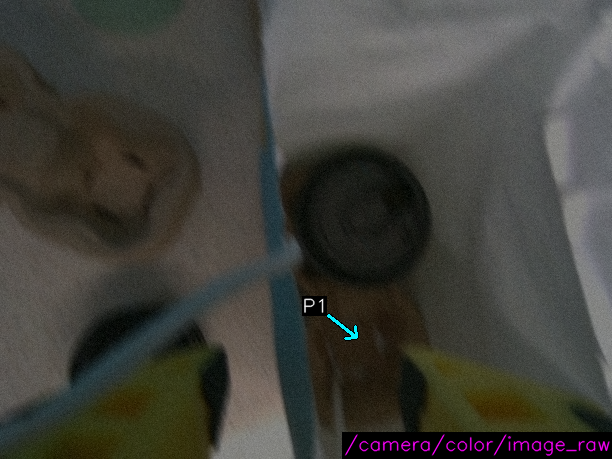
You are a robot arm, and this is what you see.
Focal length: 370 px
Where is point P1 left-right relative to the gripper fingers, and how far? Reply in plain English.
Something like 39 mm right.

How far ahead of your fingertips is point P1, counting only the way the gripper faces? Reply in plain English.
179 mm or so.

